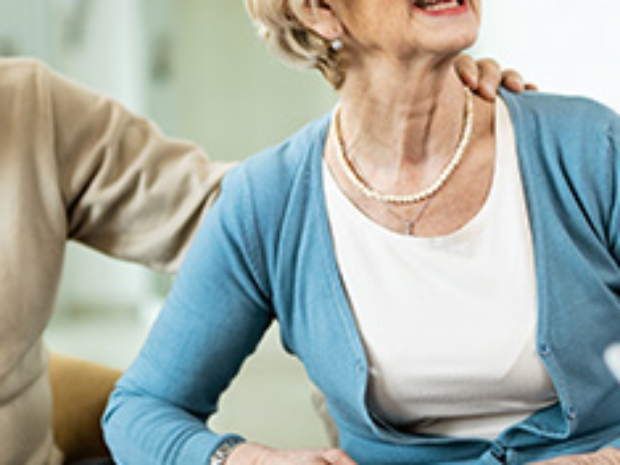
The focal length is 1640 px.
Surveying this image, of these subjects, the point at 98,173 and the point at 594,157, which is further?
the point at 98,173

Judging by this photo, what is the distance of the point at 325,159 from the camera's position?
196 cm

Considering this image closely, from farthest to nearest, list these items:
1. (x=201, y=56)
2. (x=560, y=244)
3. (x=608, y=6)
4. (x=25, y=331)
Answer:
(x=201, y=56) > (x=608, y=6) > (x=25, y=331) > (x=560, y=244)

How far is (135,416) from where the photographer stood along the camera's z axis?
1.96 meters

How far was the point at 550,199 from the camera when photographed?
6.02 ft

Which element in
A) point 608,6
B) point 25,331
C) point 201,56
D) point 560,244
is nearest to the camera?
point 560,244

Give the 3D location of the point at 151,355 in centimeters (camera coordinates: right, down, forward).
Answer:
(-19, 15, 199)

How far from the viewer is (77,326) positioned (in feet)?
22.7

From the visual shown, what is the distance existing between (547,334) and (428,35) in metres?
0.36

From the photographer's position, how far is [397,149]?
1914mm

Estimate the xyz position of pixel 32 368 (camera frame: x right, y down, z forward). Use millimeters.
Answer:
(-370, 181, 2229)

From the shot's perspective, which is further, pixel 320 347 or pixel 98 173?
pixel 98 173

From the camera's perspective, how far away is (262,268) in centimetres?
194

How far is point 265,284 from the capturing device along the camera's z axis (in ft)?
6.43

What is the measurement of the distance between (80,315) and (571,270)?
5496 mm

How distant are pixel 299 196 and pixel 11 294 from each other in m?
0.47

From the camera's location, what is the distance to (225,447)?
1.86 m

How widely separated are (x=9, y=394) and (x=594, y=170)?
0.84 meters

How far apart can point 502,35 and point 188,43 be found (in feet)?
3.95

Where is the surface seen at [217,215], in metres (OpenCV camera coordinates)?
(-0.11, -0.02, 1.95)

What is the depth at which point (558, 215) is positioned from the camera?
1.83 meters

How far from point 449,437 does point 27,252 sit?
2.18ft

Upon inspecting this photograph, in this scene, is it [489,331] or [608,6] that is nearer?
[489,331]
